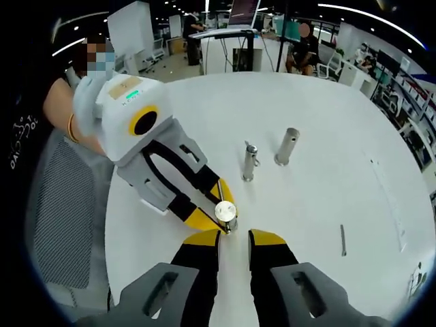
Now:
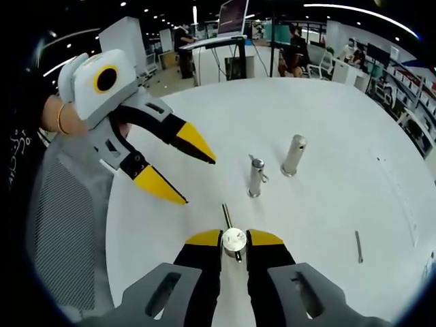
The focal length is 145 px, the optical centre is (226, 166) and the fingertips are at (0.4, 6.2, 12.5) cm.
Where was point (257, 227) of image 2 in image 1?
[249, 209]
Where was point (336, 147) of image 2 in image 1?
[330, 144]
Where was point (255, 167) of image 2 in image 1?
[249, 152]
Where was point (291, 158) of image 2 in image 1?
[285, 148]
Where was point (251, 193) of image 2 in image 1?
[244, 177]
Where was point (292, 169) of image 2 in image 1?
[285, 160]
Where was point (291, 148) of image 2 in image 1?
[285, 139]
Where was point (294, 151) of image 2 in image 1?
[287, 142]
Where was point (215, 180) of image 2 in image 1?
[211, 162]
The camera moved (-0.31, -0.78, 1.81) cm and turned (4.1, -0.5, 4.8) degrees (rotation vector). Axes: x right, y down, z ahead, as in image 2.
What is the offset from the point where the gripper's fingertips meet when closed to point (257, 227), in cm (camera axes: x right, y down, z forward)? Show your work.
Match in image 1: (249, 209)
Lens distortion: small
Without the rotation = (249, 209) rotated by (-4.1, 0.5, -4.8) degrees = (255, 218)
Disparity in y = 218 − 227 = -9 px, too small to triangulate
Estimated depth ≈ 16.5 cm
Right of the camera ≈ 3.9 cm
Down from the camera ≈ 7.5 cm
Offset = (right, down, depth) − fingertips = (3.9, 7.5, 16.5) − (0.4, 6.2, 12.5) = (3.5, 1.3, 4.0) cm
Between the fingers? no
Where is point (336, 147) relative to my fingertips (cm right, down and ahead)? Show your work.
Match in image 1: (330, 144)
Lens distortion: too large to triangulate
Estimated depth ≈ 23.5 cm
Right of the camera ≈ 22.8 cm
Down from the camera ≈ -4.0 cm
Offset = (right, down, depth) − fingertips = (22.8, -4.0, 23.5) − (0.4, 6.2, 12.5) = (22.4, -10.2, 11.0) cm
Between the fingers? no
